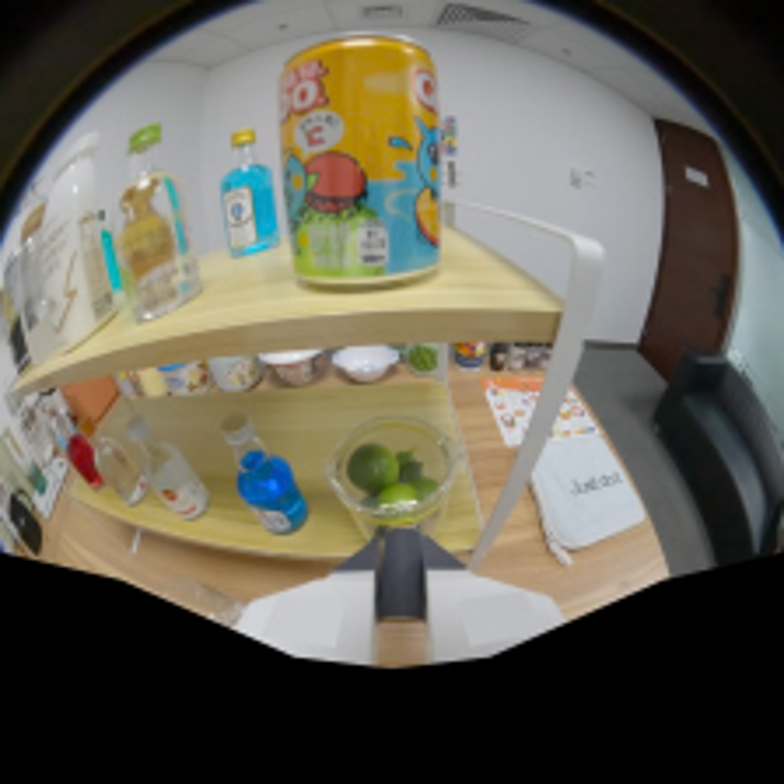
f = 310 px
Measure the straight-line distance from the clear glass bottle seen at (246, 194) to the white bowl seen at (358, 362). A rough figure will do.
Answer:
Best guess: 47 centimetres.
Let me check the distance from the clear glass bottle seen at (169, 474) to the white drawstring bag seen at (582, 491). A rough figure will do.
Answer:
Looks like 48 centimetres.
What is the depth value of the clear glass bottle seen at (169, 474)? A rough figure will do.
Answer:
Approximately 17 centimetres.
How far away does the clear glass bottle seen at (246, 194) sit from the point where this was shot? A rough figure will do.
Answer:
Roughly 15 centimetres from the viewpoint.
